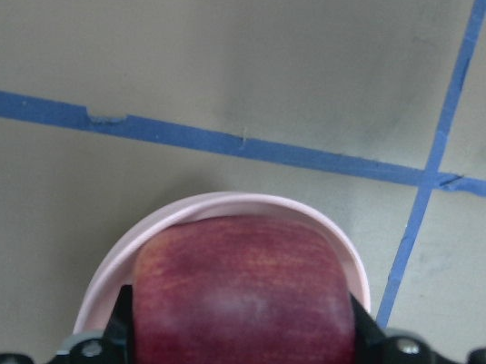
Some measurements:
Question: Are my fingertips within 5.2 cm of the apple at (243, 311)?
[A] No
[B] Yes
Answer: [B]

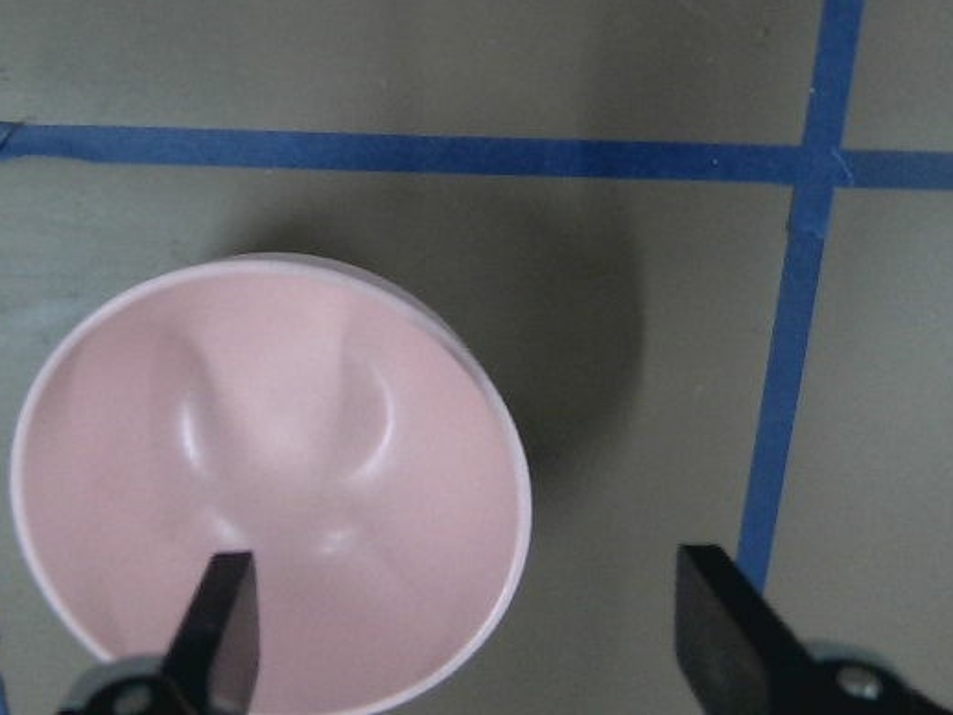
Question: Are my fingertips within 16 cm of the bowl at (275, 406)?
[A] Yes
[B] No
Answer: [A]

